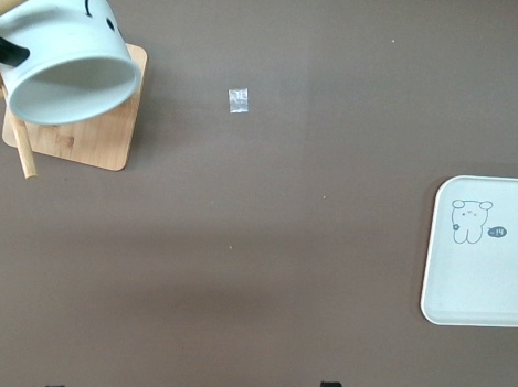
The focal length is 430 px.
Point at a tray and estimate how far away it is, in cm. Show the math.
Pixel: (500, 246)
Edges: (496, 326), (500, 178)
Size in pixels = sqrt((500 - 496)^2 + (326 - 178)^2) = 148 px
Physical size: about 21.9 cm
Distance = focal length * physical size / size in pixels = 430 * 21.9 / 148 = 63.6 cm
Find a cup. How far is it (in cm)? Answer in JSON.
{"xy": [34, 45], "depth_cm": 26.4}
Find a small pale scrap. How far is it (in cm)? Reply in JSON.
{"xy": [238, 95], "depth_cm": 55.7}
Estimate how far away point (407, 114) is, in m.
0.571
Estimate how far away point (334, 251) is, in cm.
60.2
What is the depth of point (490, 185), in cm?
59.3
